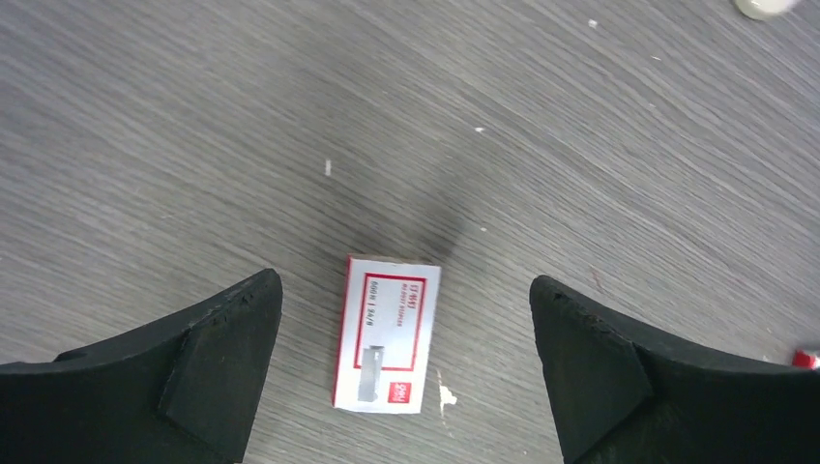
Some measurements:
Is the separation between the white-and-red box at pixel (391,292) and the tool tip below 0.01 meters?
No.

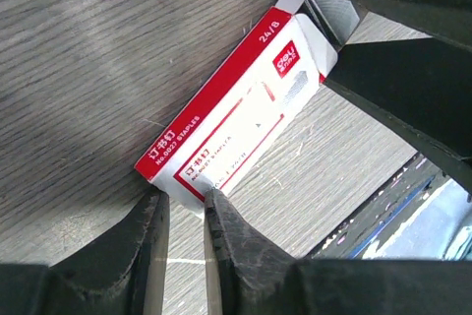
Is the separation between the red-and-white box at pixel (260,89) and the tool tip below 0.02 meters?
No.

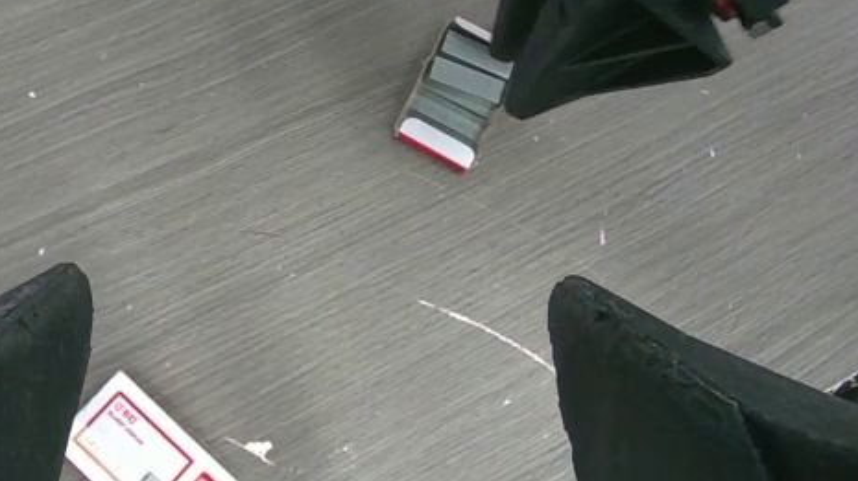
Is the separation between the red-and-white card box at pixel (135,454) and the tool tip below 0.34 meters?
Yes.

